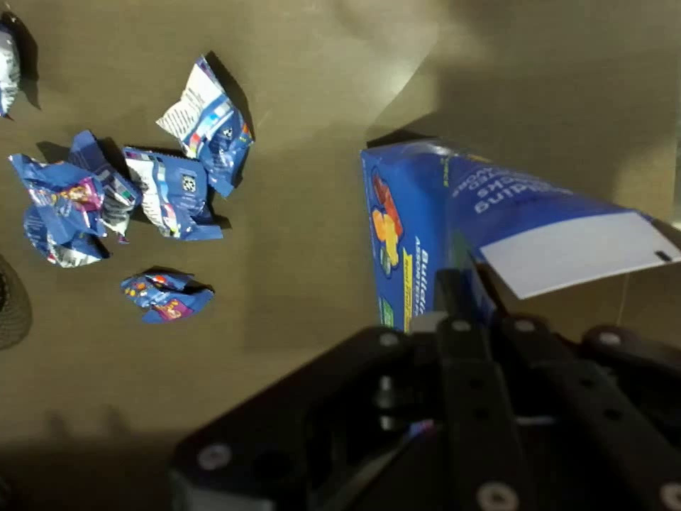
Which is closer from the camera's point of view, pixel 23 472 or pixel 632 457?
pixel 632 457

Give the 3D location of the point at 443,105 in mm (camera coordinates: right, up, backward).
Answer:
(70, 102, -351)

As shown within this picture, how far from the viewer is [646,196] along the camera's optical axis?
14.47 inches

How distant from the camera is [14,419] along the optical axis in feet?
2.12

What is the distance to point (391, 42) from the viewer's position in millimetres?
334

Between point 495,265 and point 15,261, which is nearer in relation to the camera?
point 495,265

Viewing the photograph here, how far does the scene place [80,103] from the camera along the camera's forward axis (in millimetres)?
394

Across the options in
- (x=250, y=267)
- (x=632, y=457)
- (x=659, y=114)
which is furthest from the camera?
(x=250, y=267)

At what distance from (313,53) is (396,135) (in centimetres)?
7.9

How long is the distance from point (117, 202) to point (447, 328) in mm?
343

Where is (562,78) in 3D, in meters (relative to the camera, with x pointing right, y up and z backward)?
(0.144, 0.115, -0.330)

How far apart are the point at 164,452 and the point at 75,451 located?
0.396 feet

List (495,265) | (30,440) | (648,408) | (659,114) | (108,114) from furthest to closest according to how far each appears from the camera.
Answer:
(30,440), (108,114), (659,114), (495,265), (648,408)

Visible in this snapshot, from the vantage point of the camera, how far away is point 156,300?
0.45 m

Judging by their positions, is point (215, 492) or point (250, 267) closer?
point (215, 492)

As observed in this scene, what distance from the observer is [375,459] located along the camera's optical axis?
0.380 feet

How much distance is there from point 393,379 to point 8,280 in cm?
51.2

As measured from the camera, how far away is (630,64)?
319 mm

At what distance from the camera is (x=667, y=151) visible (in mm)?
347

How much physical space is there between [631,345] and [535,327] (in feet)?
0.07

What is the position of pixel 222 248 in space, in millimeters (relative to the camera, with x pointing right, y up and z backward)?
(-100, 6, -449)

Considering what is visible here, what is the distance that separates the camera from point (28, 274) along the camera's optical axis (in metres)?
0.50

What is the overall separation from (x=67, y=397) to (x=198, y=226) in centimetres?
32.9
